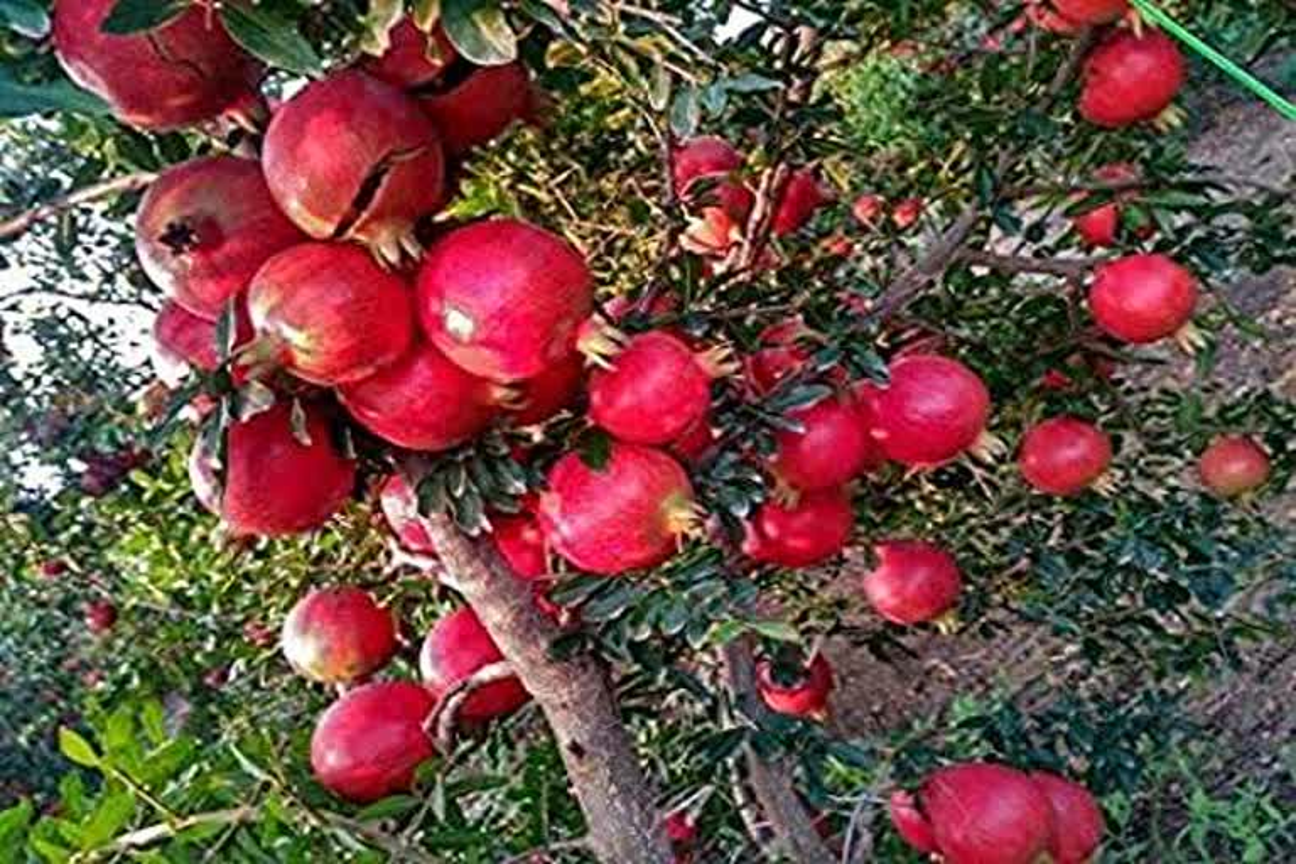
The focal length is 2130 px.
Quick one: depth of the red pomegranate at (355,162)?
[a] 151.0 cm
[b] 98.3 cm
[b] 98.3 cm
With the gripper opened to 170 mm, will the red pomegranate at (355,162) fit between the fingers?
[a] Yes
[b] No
[a] Yes
